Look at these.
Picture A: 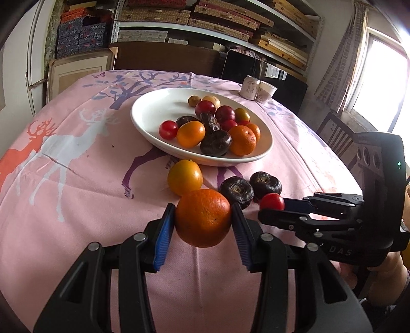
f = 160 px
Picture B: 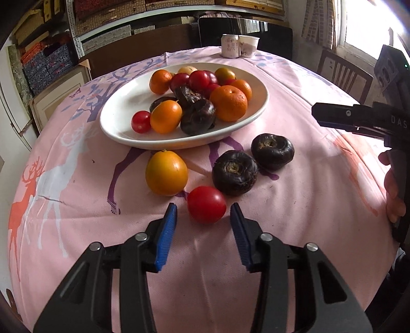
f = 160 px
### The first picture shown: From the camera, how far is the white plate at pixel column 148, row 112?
10.3in

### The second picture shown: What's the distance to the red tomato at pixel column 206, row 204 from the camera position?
4.3in

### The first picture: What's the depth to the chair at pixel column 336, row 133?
28.2in

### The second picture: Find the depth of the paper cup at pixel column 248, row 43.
15.6in

